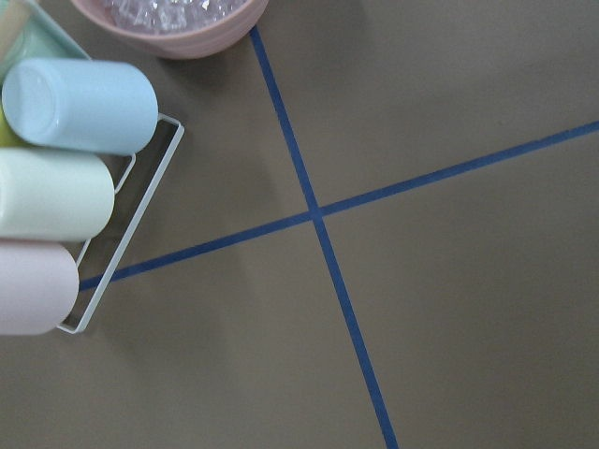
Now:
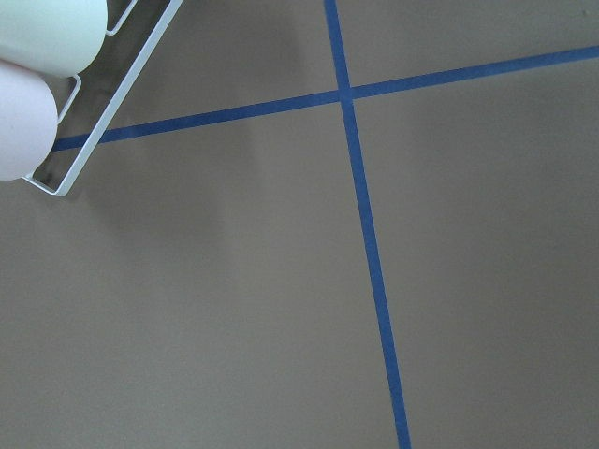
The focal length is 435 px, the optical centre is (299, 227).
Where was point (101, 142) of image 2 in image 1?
[112, 281]
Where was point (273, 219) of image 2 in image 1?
[268, 328]
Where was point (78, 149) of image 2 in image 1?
[92, 289]
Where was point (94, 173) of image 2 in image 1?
[107, 309]
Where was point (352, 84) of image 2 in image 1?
[320, 205]
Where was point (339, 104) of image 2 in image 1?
[311, 222]
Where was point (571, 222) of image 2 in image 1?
[525, 296]
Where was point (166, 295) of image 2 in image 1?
[180, 411]
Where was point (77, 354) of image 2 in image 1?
out of view
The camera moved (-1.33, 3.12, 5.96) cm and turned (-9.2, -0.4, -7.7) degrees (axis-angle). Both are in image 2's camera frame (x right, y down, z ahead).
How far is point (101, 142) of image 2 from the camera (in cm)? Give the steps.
Match in image 1: (112, 281)
Lens distortion: small
Without the rotation = (112, 281) rotated by (9.2, 0.4, 7.7) degrees = (115, 186)
Parallax in y = 186 - 142 = 44 px
Pixels from centre = 186 - 227 = -41 px
Depth = (focal length · move down - pixels from centre · move ahead) / parallax = (435 · 3.12 - (-41) · 5.96) / 44 = (1357.2 - (-244.36)) / 44 = 1601.56 / 44 = 36.4 cm
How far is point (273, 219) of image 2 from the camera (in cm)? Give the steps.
Match in image 1: (268, 328)
Lens distortion: small
Without the rotation = (268, 328) rotated by (9.2, 0.4, 7.7) degrees = (263, 252)
Parallax in y = 252 - 219 = 33 px
Pixels from centre = 252 - 227 = 25 px
Depth = (focal length · move down - pixels from centre · move ahead) / parallax = (435 · 3.12 - 25 · 5.96) / 33 = (1357.2 - 149) / 33 = 1208.2 / 33 = 36.6 cm
